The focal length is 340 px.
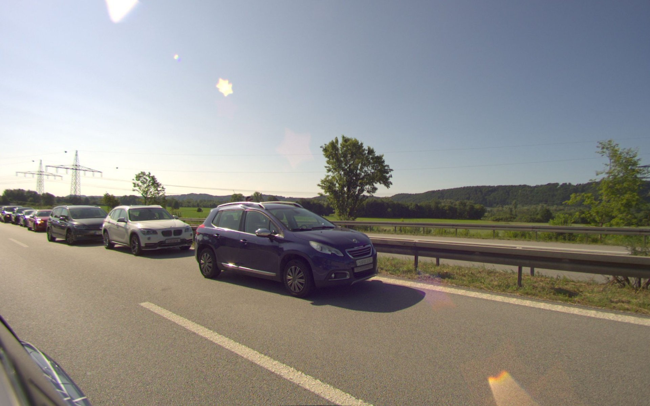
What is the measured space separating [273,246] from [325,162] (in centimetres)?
2725

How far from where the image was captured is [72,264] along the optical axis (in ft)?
29.7

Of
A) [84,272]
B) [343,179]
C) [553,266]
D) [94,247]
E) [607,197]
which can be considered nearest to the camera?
[553,266]

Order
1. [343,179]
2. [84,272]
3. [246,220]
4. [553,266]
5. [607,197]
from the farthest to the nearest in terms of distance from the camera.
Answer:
[343,179], [607,197], [84,272], [246,220], [553,266]

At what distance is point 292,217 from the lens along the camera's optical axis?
6.58m

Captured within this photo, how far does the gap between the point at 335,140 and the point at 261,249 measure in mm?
25797

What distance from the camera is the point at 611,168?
18.3 metres

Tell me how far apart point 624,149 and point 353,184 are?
18502mm

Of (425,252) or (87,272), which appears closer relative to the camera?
(425,252)

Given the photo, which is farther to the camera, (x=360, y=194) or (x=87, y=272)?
(x=360, y=194)

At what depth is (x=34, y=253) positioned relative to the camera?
1140 cm

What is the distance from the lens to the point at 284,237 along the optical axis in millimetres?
5630

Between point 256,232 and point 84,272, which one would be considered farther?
point 84,272

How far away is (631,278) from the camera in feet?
18.9

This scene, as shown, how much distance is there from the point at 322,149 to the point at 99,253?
22.8 m

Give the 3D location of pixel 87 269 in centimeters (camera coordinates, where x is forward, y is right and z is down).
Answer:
(827, -570, 161)

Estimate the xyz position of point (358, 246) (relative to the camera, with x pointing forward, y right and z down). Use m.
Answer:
(5.64, 0.64, 0.73)

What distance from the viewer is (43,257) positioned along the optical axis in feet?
34.5

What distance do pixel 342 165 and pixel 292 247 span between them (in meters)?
29.3

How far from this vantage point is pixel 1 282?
6.91 metres

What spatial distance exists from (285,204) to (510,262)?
164 inches

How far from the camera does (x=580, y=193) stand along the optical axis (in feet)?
63.9

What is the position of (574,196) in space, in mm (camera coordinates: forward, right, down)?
(19359, 14594, -314)
